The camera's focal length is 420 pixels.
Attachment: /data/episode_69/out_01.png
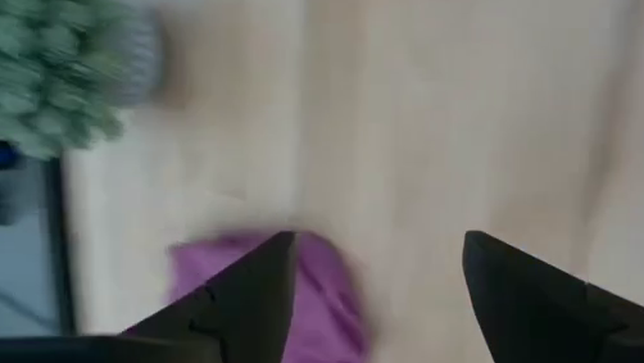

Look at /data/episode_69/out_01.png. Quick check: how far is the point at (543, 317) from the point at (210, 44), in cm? ~31.7 cm
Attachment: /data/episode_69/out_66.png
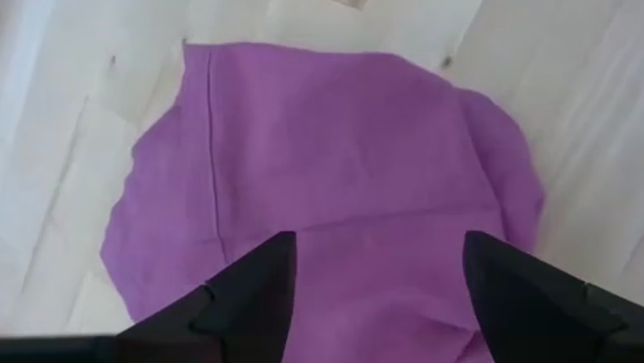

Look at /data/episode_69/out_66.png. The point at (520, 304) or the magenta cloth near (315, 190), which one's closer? Looks like the point at (520, 304).
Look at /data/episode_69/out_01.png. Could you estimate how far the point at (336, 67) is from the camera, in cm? The point at (336, 67) sits about 27.7 cm away.
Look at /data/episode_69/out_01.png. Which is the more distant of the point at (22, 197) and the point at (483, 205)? The point at (22, 197) is the farther one.
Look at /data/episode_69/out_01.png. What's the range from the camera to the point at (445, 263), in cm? Looks like 26.2 cm.
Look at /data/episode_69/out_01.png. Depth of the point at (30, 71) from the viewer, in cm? Depth: 26.6 cm.
